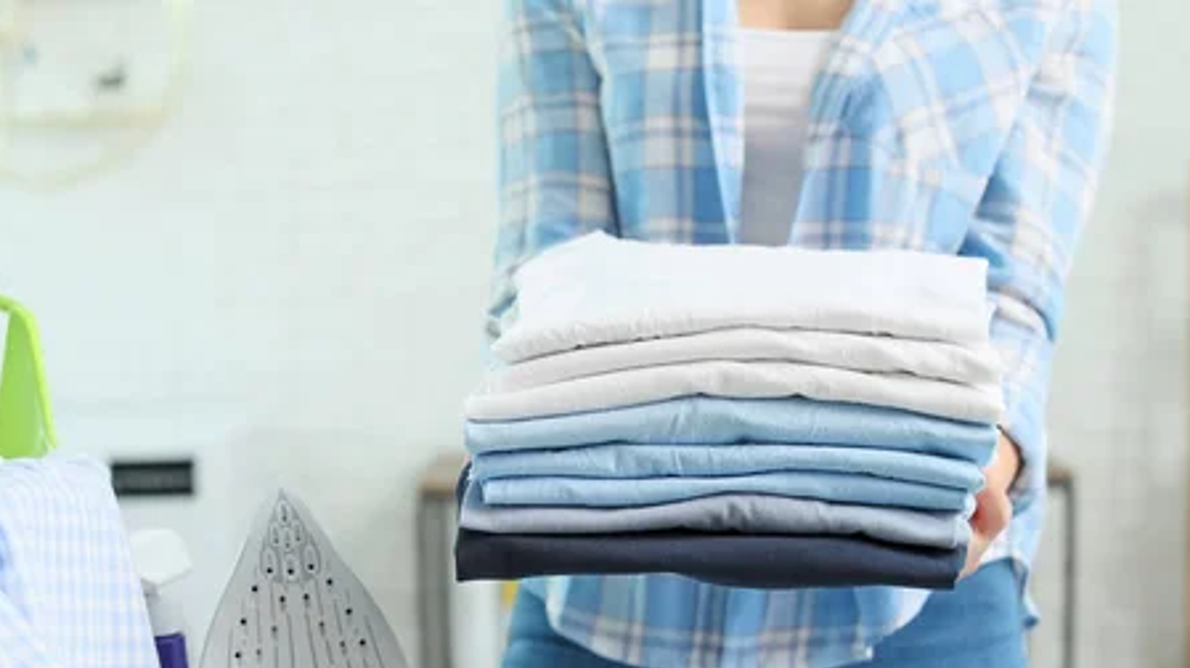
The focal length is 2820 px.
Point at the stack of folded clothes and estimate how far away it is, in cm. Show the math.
Pixel: (732, 420)
Endpoints: (467, 436), (997, 398)
Size in pixels = sqrt((997 - 467)^2 + (436 - 398)^2) = 531 px
Physical size ≈ 30.8 cm
Depth = focal length * physical size / size in pixels = 2820 * 30.8 / 531 = 163.6 cm
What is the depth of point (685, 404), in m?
1.63
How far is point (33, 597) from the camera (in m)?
1.53
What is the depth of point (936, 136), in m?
1.99
